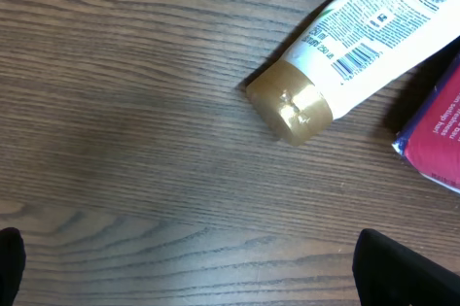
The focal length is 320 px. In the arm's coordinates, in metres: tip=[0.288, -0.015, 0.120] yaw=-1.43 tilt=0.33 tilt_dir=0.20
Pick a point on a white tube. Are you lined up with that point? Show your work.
White tube: at (417, 1)
Spot straight below the gripper: (186, 158)
Gap right in the picture ≈ 0.127 m
Gap up in the picture ≈ 0.097 m
Picture right, in the arm's axes = (cos(yaw), sin(yaw)) = (cos(-1.43), sin(-1.43)) = (0.140, -0.990)
Picture up, in the arm's axes = (-sin(yaw), cos(yaw)) = (0.990, 0.140)
Move = gap right × picture right + gap up × picture up = 0.127 × (0.140, -0.990) + 0.097 × (0.990, 0.140) = (0.114, -0.112) m
Goal = tip + move = (0.288, -0.015) + (0.114, -0.112) = (0.402, -0.127) m
Length of the move = √(0.114² + (-0.112)²) = 0.160 m
Lined up (within 0.02 m)? 0.160 ≥ 0.02, so no
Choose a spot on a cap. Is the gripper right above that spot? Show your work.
Cap: at (292, 106)
Spot straight below the gripper: (186, 158)
Gap right in the picture ≈ 0.058 m
Gap up in the picture ≈ 0.039 m
Picture right, in the arm's axes = (cos(yaw), sin(yaw)) = (cos(-1.43), sin(-1.43)) = (0.140, -0.990)
Picture up, in the arm's axes = (-sin(yaw), cos(yaw)) = (0.990, 0.140)
Move = gap right × picture right + gap up × picture up = 0.058 × (0.140, -0.990) + 0.039 × (0.990, 0.140) = (0.047, -0.052) m
Goal = tip + move = (0.288, -0.015) + (0.047, -0.052) = (0.335, -0.067) m
Length of the move = √(0.047² + (-0.052)²) = 0.070 m
Lined up (within 0.02 m)? 0.070 ≥ 0.02, so no
